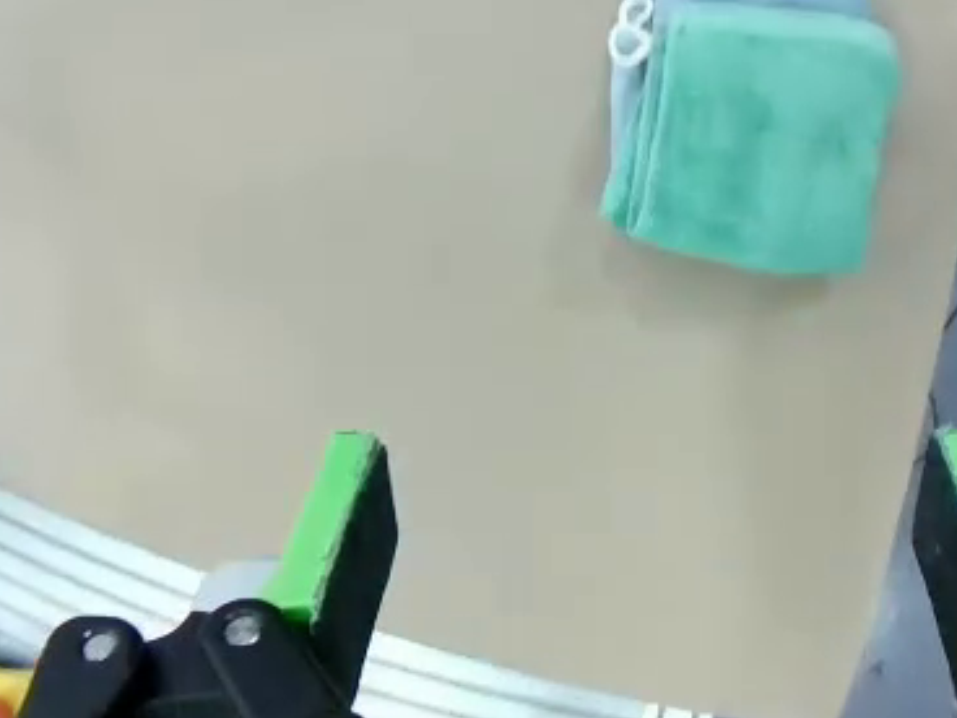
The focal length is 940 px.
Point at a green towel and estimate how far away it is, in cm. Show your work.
Pixel: (752, 154)
Opposite edges: (728, 263), (775, 9)
Size in the image = √((775 - 728)² + (263 - 9)²) = 258 px
True size ≈ 17.4 cm
Depth = focal length × true size / size in the image = 940 × 17.4 / 258 = 63.4 cm
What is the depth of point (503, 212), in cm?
65.4
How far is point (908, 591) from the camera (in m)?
1.522
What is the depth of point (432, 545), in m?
0.620
